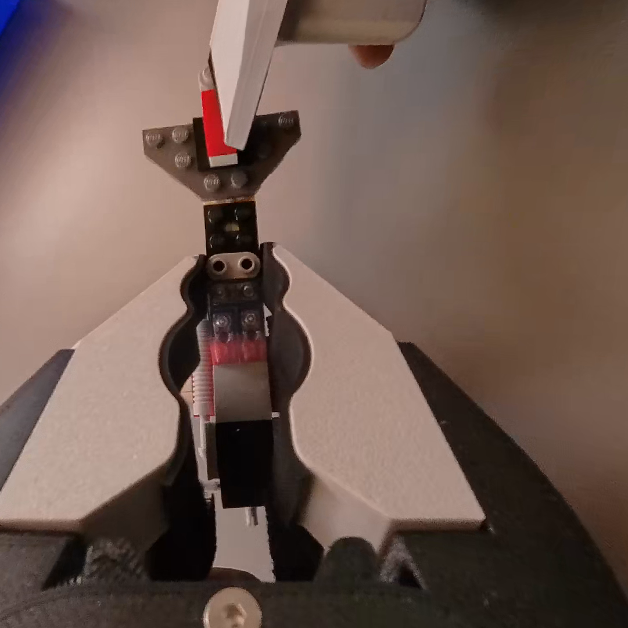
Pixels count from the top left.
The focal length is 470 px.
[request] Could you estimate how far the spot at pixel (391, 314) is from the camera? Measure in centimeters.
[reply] Around 17.2 centimetres
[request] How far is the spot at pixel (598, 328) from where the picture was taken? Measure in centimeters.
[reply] Around 15.7 centimetres
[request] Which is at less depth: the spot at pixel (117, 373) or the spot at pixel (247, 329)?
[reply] The spot at pixel (117, 373)
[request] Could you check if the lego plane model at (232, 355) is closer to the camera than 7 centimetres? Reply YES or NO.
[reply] NO
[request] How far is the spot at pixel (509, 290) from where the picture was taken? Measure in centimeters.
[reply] Around 16.4 centimetres
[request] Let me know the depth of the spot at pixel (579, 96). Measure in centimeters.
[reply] Around 16.8 centimetres
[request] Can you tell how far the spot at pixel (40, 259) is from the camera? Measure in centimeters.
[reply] Around 21.9 centimetres
